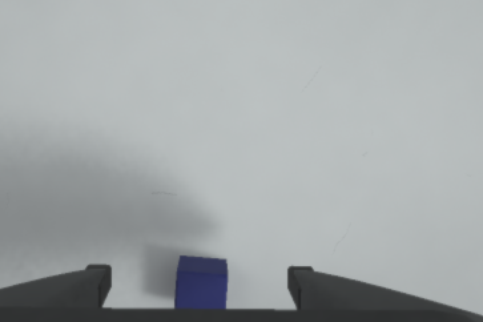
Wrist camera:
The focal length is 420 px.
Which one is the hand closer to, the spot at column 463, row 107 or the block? The block
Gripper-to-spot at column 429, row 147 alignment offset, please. Right: 9.5 cm, up: 3.8 cm
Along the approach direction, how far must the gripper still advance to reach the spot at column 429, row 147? Approximately 4.0 cm
